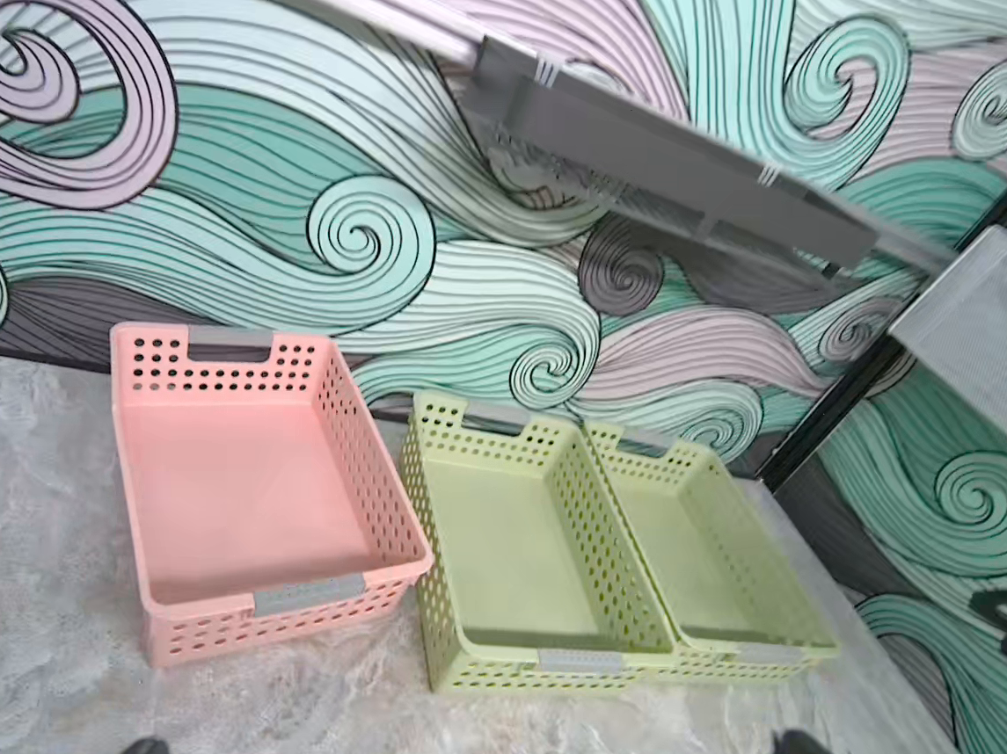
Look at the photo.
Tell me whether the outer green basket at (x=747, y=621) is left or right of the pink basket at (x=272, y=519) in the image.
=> right
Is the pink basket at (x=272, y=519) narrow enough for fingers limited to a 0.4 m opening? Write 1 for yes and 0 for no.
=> 1
